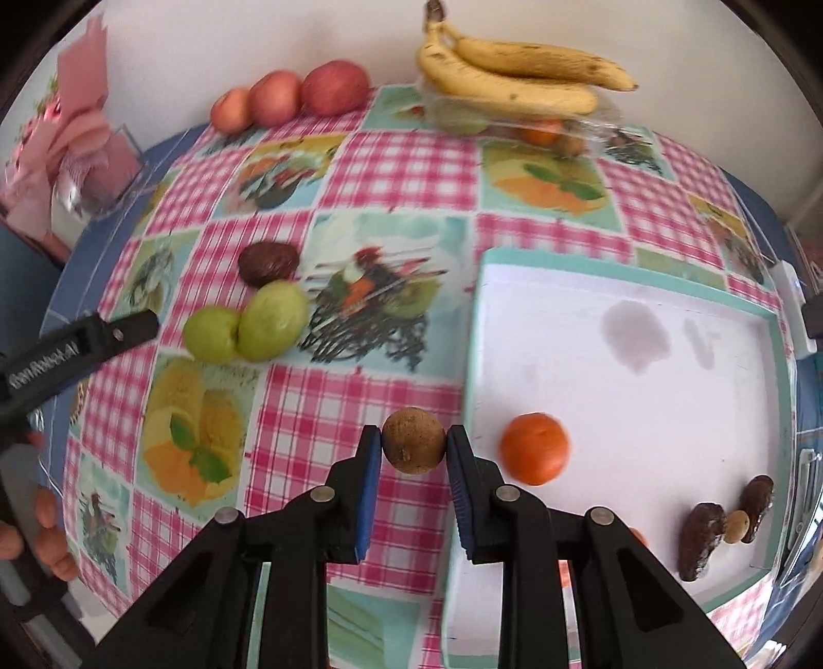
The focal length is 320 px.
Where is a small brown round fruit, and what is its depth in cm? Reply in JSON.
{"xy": [412, 433], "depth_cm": 11.6}
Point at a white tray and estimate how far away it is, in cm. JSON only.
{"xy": [664, 377], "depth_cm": 16.1}
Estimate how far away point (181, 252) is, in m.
0.24
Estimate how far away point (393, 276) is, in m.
0.20
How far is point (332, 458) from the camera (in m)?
0.17
